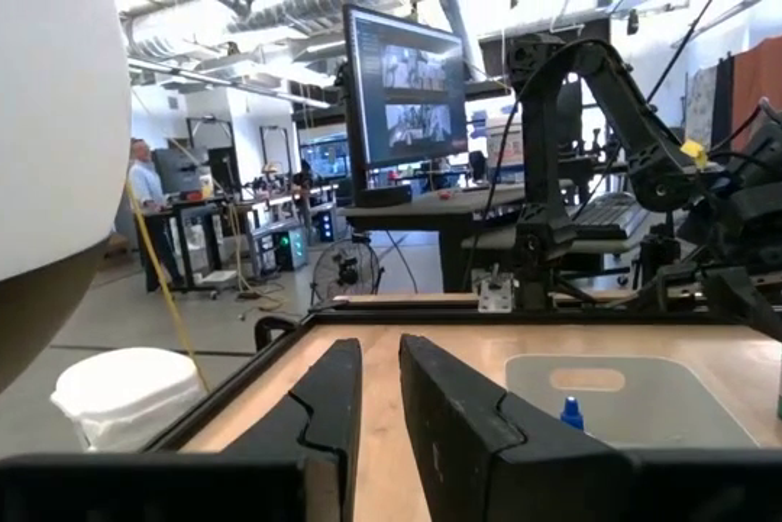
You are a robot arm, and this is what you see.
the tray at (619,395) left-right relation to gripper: right
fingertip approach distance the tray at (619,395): 22.3cm
